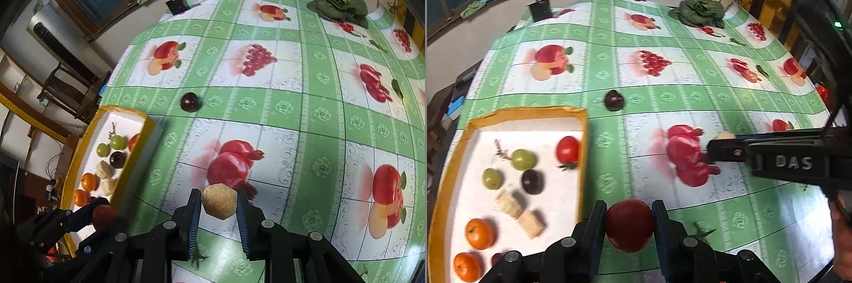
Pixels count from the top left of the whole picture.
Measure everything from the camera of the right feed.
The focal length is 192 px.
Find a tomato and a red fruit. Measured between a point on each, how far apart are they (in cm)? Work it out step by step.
Tomato: at (567, 150), depth ≈ 19.7 cm
Red fruit: at (629, 225), depth ≈ 10.1 cm
Offset across the image ≈ 7.9 cm
Depth offset = 19.7 − 10.1 = 9.6 cm
Distance = √(offset across the image² + depth offset²) = √(7.9² + 9.6²) = 12.4 cm
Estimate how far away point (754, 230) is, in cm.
17.9
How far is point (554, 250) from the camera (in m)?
0.071
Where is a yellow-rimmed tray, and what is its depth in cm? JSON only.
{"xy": [584, 152], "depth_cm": 18.1}
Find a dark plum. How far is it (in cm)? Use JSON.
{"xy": [532, 182], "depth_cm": 18.4}
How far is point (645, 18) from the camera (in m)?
0.429
